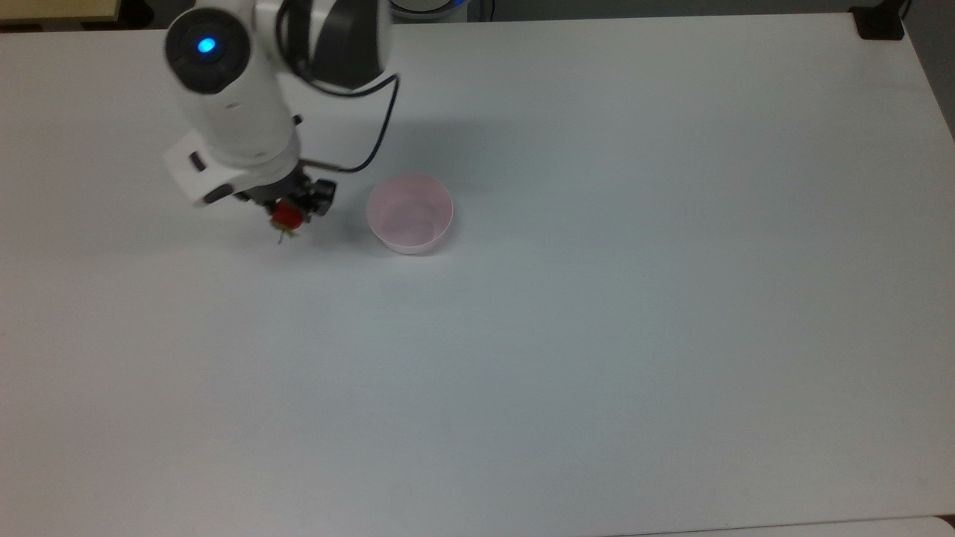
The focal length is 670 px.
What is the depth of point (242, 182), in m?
0.654
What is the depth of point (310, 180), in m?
0.765
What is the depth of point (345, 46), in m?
0.585
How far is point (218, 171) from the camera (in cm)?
64.1
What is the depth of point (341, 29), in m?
0.579
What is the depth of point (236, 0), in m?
0.549
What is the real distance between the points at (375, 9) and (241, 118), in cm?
15.3
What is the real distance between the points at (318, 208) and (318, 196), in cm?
2.2
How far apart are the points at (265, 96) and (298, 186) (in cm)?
19.1
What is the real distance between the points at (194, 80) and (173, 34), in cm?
4.0
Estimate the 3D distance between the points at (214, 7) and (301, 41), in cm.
7.9
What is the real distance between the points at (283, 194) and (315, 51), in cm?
18.7
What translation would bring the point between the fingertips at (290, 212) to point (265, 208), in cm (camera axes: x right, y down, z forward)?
-2.3, -0.2, -2.9
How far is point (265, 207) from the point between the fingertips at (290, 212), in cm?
4.0
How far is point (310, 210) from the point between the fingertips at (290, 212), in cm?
5.3
